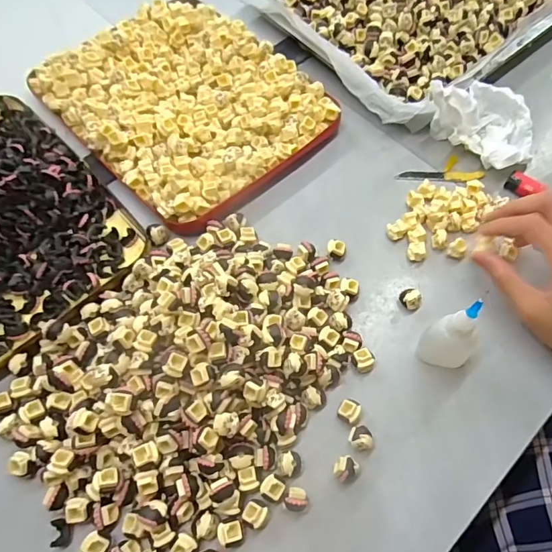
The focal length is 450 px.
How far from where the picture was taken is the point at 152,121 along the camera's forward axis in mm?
420

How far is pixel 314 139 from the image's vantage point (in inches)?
16.37

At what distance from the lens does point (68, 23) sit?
22.32 inches

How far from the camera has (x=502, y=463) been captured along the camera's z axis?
0.927 feet

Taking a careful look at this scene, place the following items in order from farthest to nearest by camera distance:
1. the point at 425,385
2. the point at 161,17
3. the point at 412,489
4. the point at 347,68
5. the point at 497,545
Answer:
the point at 161,17, the point at 347,68, the point at 497,545, the point at 425,385, the point at 412,489

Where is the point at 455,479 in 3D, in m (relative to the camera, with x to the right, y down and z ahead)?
(0.121, 0.137, 0.280)

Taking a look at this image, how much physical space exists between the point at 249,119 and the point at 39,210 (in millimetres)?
193

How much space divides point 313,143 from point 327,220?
0.080 metres

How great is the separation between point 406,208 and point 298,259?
11.1cm

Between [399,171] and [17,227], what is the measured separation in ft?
1.067

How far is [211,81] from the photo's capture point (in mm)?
461

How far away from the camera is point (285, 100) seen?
42.9 centimetres

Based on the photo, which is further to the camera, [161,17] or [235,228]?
[161,17]

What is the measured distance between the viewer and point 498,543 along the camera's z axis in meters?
0.357

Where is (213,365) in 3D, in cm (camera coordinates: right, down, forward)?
(-3.8, 5.8, 29.3)

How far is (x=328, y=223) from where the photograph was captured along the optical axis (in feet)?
1.265

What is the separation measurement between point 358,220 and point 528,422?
0.682ft

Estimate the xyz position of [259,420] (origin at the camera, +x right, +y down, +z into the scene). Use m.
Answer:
(-0.010, 0.098, 0.300)

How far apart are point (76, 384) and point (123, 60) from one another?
0.307 meters

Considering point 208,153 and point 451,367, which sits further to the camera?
point 208,153

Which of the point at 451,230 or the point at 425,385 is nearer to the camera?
the point at 425,385

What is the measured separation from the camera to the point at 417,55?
44.7cm

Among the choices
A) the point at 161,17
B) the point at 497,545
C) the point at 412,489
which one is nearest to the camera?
the point at 412,489
